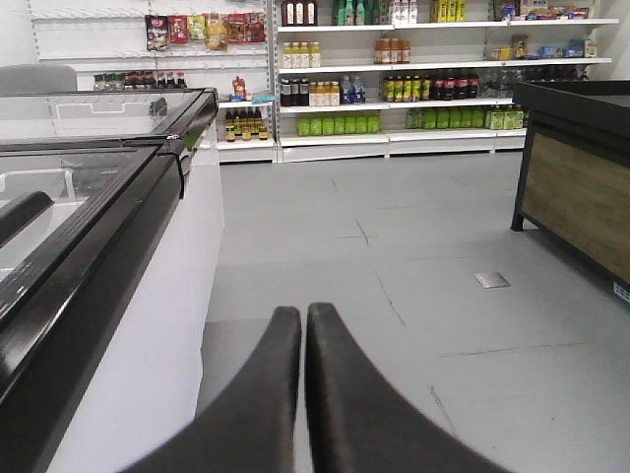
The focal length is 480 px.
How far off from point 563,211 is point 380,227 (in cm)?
88.8

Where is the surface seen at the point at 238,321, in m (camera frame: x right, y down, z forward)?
(-0.244, 0.404, 1.828)

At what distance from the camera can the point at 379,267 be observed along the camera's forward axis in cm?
220.9

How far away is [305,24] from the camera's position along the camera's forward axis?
3.75 m

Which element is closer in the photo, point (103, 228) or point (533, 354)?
point (103, 228)

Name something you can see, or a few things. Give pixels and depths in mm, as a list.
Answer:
- white freezer [168,345]: 783 mm

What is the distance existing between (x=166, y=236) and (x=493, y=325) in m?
1.40

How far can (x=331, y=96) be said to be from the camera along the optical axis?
12.741 feet

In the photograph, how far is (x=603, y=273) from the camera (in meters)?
1.93

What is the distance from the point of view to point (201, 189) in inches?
50.59

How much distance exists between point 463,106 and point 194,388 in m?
3.72

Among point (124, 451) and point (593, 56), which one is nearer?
point (124, 451)

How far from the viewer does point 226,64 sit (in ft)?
13.20

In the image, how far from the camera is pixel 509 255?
2300 mm

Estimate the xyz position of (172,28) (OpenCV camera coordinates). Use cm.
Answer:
(-103.3, -147.6, 385.3)

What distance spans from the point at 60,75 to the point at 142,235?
2478 millimetres

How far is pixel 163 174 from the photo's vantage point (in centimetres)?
72.8

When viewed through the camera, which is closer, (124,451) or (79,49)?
(124,451)
